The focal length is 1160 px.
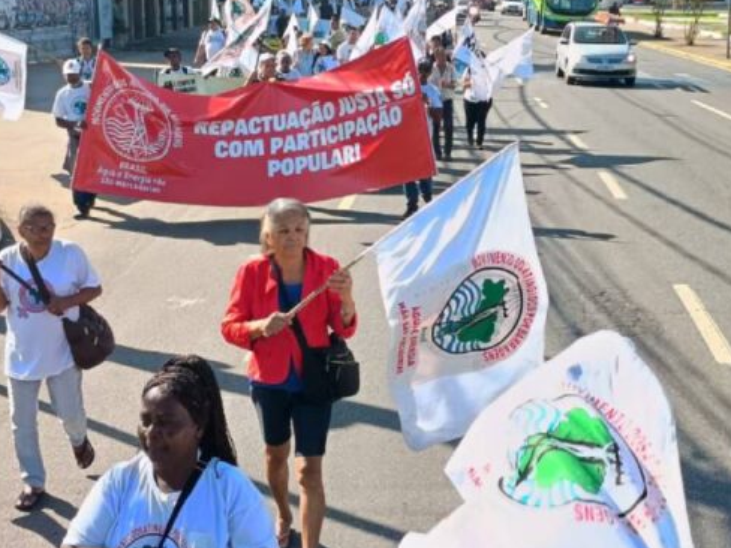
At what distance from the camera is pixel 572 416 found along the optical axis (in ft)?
11.8

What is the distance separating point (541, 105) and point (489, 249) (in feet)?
67.5

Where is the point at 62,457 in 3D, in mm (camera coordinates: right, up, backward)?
(-1622, -980, -6351)

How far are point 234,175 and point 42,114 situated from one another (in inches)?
431

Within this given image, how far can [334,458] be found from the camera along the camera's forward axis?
244 inches

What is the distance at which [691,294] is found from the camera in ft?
30.6

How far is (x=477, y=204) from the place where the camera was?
5.17m

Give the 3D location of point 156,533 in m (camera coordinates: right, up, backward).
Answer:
(-0.56, -0.69, -3.17)

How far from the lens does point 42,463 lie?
5.92 m

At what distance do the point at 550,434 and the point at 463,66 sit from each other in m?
14.4

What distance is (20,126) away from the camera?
19.9 metres

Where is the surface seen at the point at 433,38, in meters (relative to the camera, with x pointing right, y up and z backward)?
(0.99, 3.43, -16.62)

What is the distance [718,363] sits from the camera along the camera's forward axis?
7.57m

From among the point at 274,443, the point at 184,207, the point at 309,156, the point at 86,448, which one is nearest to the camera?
the point at 274,443

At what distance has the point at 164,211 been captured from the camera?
13.7 meters

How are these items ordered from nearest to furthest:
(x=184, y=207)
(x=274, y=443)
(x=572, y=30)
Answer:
(x=274, y=443) → (x=184, y=207) → (x=572, y=30)

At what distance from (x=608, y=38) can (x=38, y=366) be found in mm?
27118

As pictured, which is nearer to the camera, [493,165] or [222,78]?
[493,165]

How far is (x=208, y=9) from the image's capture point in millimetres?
62534

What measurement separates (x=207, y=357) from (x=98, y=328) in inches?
80.4

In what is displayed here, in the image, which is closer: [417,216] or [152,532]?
[152,532]

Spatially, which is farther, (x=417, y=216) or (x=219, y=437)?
(x=417, y=216)

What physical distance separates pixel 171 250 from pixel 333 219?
6.67 feet
